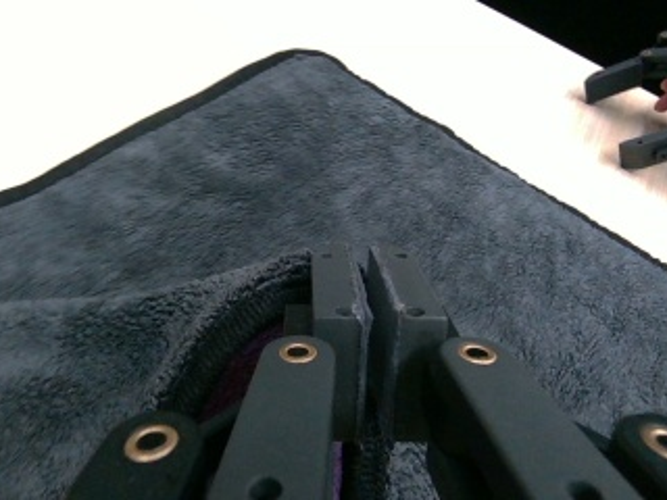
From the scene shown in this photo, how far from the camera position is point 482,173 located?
280 mm

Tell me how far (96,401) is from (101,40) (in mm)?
231

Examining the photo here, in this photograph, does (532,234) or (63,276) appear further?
(532,234)

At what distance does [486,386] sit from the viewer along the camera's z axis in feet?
0.21

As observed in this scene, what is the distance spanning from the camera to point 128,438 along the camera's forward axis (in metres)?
0.06

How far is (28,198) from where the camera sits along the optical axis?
187 millimetres

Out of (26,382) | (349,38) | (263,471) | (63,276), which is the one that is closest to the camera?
(263,471)

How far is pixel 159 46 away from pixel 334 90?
0.11m

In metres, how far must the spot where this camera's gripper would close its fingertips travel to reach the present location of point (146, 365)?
0.08

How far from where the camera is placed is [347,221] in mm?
219

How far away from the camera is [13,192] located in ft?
0.61

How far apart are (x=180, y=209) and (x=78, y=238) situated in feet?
0.14

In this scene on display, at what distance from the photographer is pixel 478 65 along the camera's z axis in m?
0.38

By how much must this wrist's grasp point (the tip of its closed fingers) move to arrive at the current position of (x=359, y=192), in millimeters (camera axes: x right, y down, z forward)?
(7, -37, 121)

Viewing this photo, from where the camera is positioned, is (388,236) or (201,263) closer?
(201,263)

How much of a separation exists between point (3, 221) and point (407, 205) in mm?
185

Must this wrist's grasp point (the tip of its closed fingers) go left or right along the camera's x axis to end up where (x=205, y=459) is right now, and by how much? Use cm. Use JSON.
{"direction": "left", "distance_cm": 2.2}

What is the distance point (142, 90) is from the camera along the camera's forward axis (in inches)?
9.87

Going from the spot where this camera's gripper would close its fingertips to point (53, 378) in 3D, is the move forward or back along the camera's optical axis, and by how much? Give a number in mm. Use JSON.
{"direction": "forward", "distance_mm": 20}

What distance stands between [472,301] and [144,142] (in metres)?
0.18

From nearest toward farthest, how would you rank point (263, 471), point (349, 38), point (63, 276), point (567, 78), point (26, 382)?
1. point (263, 471)
2. point (26, 382)
3. point (63, 276)
4. point (349, 38)
5. point (567, 78)

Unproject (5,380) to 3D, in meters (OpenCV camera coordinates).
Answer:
(-0.099, 0.039, 0.132)

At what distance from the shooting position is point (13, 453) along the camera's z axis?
4.53 inches

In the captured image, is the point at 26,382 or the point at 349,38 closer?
the point at 26,382

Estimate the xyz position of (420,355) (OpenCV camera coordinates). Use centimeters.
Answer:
(1.5, 1.9, 8.1)

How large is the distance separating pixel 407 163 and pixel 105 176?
15.9 centimetres

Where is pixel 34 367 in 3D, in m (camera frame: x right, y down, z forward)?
(-0.092, 0.036, 0.135)
